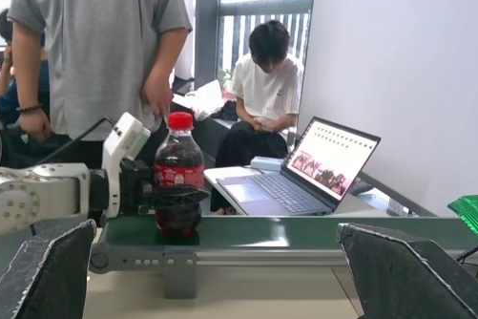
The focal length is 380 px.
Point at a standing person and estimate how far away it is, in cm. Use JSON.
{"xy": [96, 48], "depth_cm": 97.5}
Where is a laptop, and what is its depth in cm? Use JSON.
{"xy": [330, 158], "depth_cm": 107.1}
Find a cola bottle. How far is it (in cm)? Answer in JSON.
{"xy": [177, 177], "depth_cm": 45.0}
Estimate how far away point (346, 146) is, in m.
1.022
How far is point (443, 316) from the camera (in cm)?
6.6
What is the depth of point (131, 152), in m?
0.458
